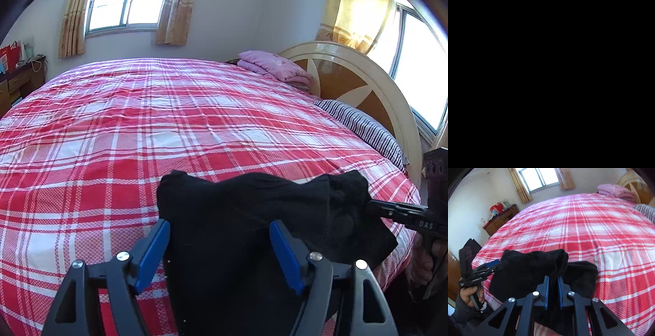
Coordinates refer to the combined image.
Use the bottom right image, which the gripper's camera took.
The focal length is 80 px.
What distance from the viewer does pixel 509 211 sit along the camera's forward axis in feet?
6.110

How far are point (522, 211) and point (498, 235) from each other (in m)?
0.770

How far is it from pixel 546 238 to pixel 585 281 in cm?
21.8

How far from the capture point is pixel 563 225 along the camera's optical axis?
32.6 cm

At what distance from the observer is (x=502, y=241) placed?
45.6cm

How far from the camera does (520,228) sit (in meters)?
0.490

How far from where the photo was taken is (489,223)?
143.1 centimetres

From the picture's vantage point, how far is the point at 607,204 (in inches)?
15.88

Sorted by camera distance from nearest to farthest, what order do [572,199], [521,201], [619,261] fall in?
[619,261] → [572,199] → [521,201]

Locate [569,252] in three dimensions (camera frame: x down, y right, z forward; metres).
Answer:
(-0.011, 0.045, 0.209)

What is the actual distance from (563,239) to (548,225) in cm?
16.0

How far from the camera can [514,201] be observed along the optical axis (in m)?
1.949

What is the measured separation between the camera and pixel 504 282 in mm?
169

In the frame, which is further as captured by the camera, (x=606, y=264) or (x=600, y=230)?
(x=600, y=230)

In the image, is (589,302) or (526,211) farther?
(526,211)

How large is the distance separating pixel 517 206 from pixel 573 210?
8.363 ft

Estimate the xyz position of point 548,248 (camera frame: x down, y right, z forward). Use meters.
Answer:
(-0.027, -0.011, 0.247)

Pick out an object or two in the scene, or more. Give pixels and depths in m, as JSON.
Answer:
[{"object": "bed cover", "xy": [590, 230], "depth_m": 0.251}, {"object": "pants", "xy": [538, 268], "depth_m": 0.144}, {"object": "wooden dresser", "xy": [499, 219], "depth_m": 1.585}]
